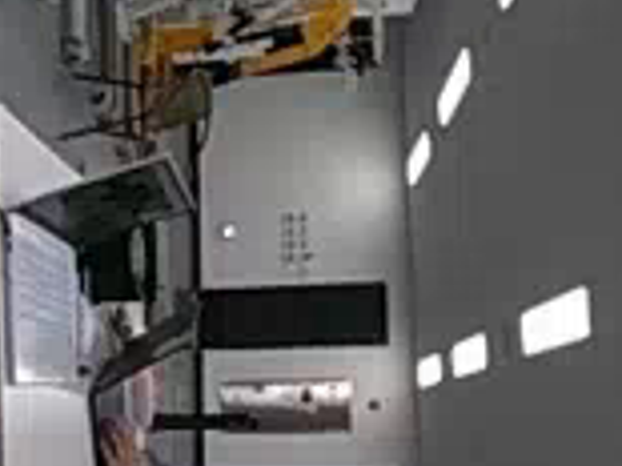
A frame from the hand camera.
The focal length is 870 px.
**Question:** From the camera, how far is the spot at pixel 339,383? Roughly is fine.
**Answer:** Roughly 8.1 meters

**Question:** From the camera's point of view, how much farther is the spot at pixel 619,291 than the spot at pixel 62,359? Roughly is fine.
**Answer:** Roughly 3.0 meters

**Question:** From this vantage point, how far off is the spot at pixel 587,14? Roughly is fine.
**Answer:** Roughly 4.9 meters

**Question:** How far is the spot at pixel 134,323 from me, looking through this camera? Roughly is fine.
**Answer:** Roughly 2.0 meters

